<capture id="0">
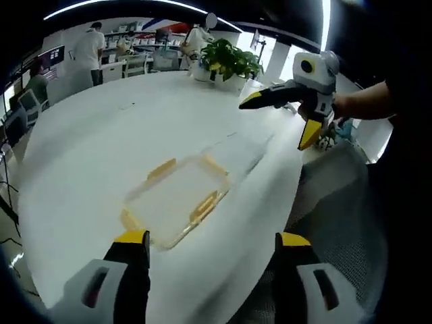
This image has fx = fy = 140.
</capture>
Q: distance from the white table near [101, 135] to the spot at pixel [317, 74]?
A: 49.5cm
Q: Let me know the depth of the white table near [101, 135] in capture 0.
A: 28.9cm
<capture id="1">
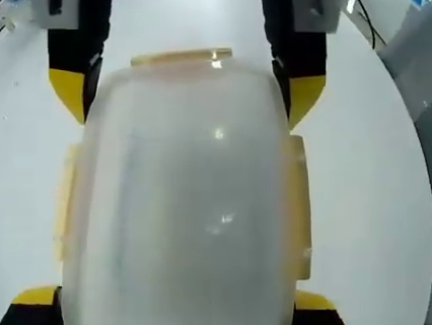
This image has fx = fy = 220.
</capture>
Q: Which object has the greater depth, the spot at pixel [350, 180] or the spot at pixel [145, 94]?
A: the spot at pixel [350, 180]
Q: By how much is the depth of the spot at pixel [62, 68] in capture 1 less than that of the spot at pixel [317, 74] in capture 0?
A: 7.5cm
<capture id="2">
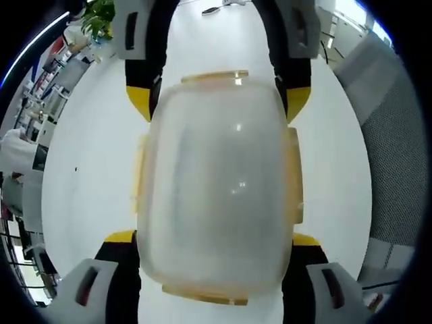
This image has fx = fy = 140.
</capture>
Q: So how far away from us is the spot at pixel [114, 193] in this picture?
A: 19.1cm
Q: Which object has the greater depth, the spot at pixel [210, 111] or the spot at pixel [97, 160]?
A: the spot at pixel [97, 160]
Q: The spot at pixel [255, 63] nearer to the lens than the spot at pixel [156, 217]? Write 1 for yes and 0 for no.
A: 0
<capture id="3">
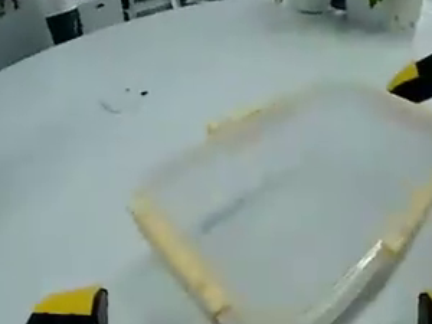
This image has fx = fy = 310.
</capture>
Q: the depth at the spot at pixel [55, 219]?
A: 23.4cm
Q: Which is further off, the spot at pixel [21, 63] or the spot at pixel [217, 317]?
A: the spot at pixel [21, 63]
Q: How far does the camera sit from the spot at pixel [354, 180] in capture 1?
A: 16.4cm
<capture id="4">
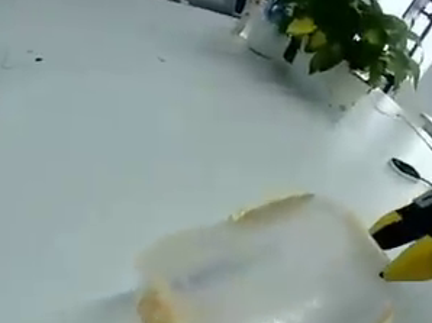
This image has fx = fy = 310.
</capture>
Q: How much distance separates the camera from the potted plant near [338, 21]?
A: 57.9cm
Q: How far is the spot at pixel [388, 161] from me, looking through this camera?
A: 62.5cm
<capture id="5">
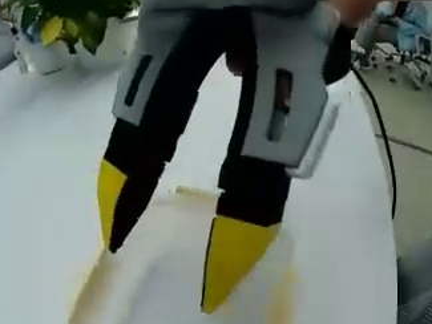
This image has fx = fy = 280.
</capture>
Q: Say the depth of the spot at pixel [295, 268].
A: 23.3cm
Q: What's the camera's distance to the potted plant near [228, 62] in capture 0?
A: 64.8cm
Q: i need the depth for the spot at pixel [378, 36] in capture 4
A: 55.3cm
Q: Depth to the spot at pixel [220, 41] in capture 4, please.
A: 75.5cm
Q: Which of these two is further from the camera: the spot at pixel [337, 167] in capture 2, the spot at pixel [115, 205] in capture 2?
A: the spot at pixel [115, 205] in capture 2
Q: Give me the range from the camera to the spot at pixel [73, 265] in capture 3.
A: 19.6cm
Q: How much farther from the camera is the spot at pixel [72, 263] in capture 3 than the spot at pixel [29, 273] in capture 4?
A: 3.2cm
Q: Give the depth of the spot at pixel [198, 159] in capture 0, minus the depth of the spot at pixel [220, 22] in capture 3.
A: -42.0cm
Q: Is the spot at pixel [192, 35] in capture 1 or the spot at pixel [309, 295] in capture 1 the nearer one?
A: the spot at pixel [309, 295] in capture 1
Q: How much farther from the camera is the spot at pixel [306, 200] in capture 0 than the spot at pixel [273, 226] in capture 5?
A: 21.1cm
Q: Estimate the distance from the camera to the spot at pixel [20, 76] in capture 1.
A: 25.9cm
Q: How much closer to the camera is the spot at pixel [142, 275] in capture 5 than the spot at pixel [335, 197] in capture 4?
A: 16.4cm
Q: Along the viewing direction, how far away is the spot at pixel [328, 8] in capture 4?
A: 57.8cm
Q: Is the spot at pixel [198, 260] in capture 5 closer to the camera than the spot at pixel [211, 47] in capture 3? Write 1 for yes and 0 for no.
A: 1
